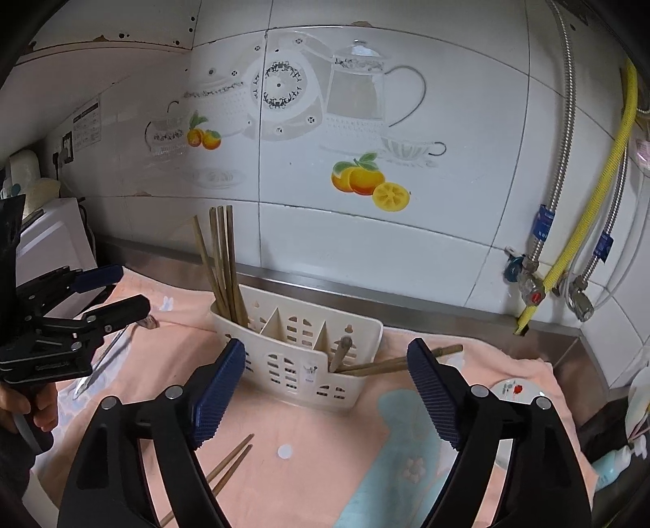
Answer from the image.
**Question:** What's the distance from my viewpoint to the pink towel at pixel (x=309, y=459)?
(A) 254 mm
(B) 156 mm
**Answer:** (A)

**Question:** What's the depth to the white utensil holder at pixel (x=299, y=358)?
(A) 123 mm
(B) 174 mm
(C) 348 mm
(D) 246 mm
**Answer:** (D)

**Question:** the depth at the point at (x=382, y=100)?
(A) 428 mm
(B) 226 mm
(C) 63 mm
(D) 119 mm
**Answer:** (B)

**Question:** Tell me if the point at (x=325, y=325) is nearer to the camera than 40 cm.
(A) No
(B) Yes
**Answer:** (B)

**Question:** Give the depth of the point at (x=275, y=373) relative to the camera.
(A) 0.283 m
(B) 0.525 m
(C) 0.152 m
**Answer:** (A)

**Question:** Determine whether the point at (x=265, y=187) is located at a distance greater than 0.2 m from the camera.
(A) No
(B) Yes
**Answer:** (B)

